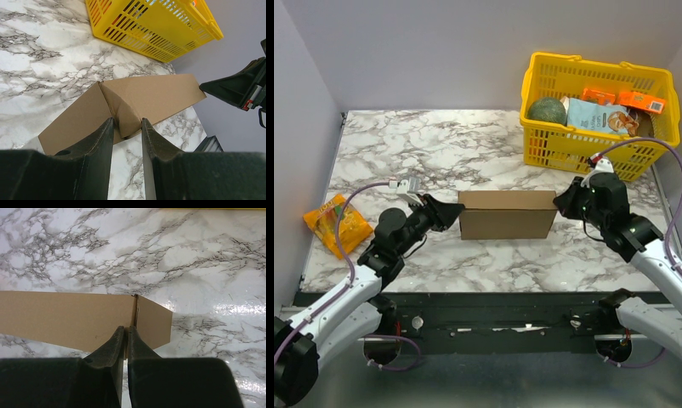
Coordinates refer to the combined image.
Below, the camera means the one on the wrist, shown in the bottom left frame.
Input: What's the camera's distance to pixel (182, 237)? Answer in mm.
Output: 325 mm.
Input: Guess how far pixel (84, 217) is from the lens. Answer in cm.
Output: 43.4 cm.
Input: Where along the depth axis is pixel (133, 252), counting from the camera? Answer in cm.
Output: 36.5 cm.
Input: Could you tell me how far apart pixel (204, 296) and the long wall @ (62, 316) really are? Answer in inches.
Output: 9.5 in.
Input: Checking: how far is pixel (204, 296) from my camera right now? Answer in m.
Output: 0.299 m.
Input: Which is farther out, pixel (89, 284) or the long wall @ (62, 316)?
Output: Pixel (89, 284).
